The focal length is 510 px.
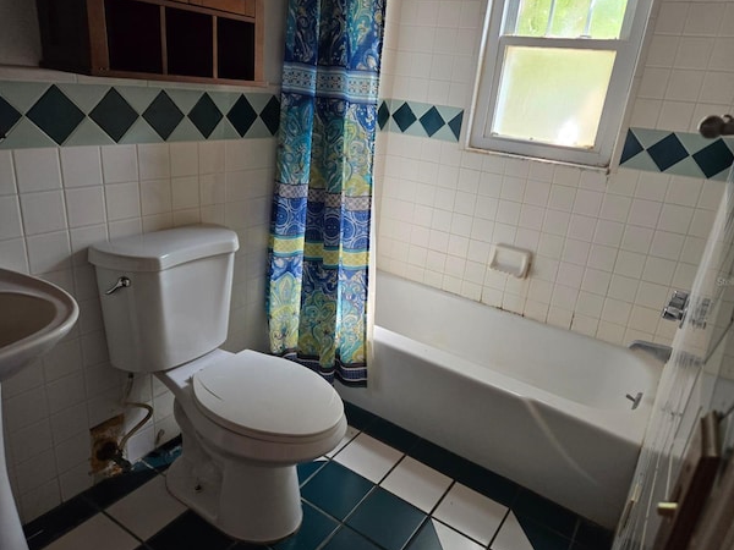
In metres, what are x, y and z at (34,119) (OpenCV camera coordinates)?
(-0.79, -0.37, 1.22)

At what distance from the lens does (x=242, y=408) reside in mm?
1370

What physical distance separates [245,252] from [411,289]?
997 millimetres

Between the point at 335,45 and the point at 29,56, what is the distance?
88 centimetres

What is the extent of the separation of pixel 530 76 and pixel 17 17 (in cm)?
181

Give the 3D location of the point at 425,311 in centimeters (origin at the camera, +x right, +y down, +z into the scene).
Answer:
(29, 18, 257)

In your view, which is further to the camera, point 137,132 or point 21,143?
point 137,132

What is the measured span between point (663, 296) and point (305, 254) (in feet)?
4.57

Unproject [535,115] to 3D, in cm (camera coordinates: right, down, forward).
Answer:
(72, -68, 219)

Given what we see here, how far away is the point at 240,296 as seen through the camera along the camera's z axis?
6.36 ft

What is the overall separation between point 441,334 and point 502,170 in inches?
33.2

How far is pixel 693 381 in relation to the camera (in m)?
0.78

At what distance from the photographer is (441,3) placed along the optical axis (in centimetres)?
223

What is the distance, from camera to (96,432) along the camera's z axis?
5.27 ft

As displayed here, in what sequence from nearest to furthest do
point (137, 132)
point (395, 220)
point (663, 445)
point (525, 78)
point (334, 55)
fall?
point (663, 445) → point (137, 132) → point (334, 55) → point (525, 78) → point (395, 220)

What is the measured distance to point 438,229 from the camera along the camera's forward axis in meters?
2.47

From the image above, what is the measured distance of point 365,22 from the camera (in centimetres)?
171

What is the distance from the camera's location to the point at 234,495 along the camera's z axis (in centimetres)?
152

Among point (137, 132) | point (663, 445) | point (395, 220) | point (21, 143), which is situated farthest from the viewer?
point (395, 220)

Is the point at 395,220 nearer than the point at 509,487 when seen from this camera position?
No

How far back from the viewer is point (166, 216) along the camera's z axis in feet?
5.24

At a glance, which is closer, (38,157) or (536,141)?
(38,157)

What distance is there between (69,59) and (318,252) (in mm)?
1014
